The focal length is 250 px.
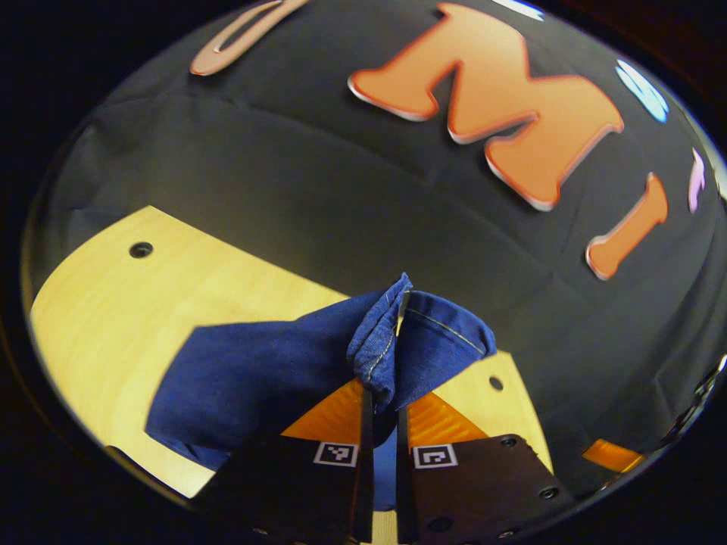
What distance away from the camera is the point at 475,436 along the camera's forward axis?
63mm

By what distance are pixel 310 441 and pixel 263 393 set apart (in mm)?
109

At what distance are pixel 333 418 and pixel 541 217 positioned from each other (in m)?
0.341

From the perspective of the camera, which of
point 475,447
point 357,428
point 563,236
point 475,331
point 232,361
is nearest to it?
point 475,447

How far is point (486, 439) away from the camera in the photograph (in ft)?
0.183

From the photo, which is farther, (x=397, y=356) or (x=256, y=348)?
(x=256, y=348)

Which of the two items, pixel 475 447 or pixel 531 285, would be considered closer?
pixel 475 447

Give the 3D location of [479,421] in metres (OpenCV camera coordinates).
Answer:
(0.167, 0.254, 0.266)

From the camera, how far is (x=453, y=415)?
3.20 inches

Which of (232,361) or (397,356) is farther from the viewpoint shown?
(232,361)

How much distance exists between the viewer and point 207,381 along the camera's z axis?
0.476ft

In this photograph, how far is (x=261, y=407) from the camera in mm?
139

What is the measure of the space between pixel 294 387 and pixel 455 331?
0.420ft

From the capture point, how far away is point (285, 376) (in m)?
0.165

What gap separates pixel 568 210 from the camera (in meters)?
0.231

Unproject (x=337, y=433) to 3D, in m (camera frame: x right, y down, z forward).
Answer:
(-0.012, 0.069, 0.073)

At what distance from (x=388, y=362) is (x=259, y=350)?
0.128 metres

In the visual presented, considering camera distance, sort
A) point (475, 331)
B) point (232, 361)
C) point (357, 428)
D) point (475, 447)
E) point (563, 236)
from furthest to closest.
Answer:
point (563, 236), point (232, 361), point (475, 331), point (357, 428), point (475, 447)

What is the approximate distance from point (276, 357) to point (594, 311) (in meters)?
0.534

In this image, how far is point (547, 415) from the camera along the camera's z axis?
403 mm

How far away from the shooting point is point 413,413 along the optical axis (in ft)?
0.285

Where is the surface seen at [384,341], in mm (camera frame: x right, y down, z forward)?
(10, 39, 114)

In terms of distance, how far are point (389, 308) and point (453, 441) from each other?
0.267 ft
